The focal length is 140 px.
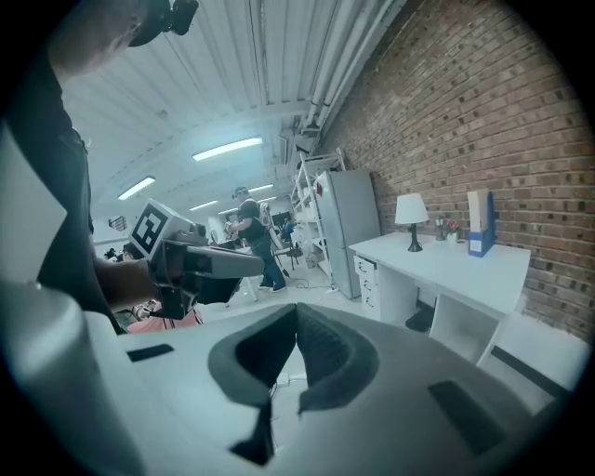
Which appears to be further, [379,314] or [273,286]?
[273,286]

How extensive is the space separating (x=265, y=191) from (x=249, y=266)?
4.629m

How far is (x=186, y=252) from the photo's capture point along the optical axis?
0.468ft

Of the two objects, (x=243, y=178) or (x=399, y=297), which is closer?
(x=399, y=297)

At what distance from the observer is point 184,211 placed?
161.77 inches

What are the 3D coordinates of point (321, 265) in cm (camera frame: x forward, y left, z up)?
(247.9, -43.7, -51.0)

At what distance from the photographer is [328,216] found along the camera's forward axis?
5.265 ft

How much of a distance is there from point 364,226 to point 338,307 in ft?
3.169

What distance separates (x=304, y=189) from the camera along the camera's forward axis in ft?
8.491

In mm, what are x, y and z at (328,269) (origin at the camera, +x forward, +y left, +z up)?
(2017, -469, -473)

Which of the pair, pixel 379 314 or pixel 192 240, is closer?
pixel 192 240

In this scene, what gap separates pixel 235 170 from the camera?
11.880ft

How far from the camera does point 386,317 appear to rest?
1.014 m

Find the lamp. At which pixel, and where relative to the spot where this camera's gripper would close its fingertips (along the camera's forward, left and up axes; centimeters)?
[411, 215], offset (56.4, -66.4, 17.9)

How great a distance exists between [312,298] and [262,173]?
3.785 metres

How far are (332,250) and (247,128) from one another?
2507mm

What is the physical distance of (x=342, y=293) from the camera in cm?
172.2

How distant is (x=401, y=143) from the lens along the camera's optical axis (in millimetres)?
917
